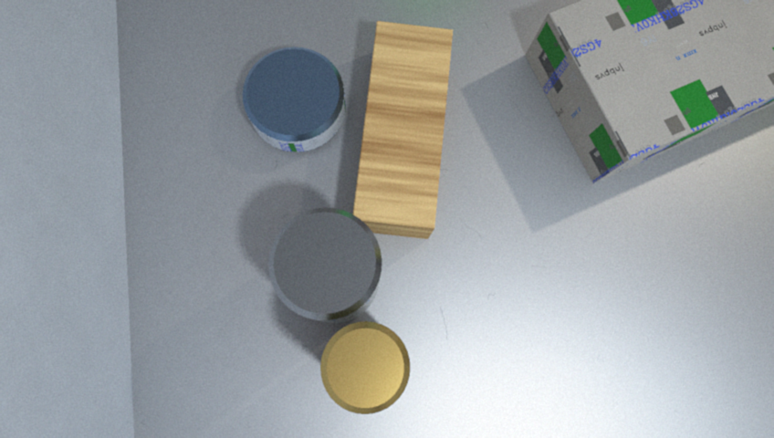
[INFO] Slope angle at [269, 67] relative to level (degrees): 0
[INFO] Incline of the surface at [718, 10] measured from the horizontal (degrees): 0
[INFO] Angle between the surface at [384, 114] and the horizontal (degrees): 0
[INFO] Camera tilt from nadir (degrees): 12
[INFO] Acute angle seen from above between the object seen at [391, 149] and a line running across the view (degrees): 84
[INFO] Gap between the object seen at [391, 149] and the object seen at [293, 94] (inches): 0.8
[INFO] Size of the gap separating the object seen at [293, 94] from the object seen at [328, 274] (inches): 3.0
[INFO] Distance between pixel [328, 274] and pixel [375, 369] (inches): 2.7
